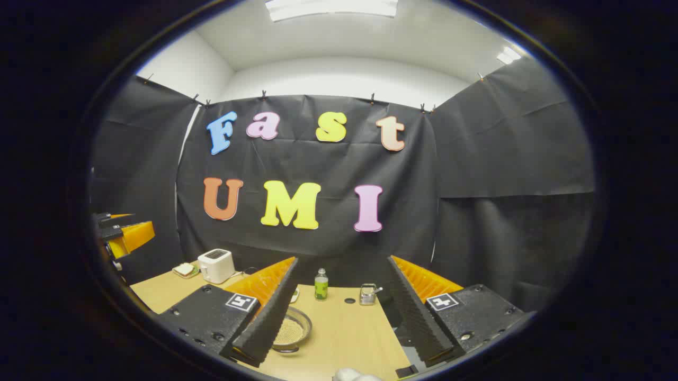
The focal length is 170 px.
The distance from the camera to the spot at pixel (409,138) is 106.7 centimeters.
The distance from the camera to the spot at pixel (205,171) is 92.6 centimeters.
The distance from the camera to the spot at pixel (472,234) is 63.9 centimeters.
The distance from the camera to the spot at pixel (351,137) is 108.7 centimeters.
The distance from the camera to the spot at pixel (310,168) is 104.4 centimeters.
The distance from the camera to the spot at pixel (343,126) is 109.8 centimeters.
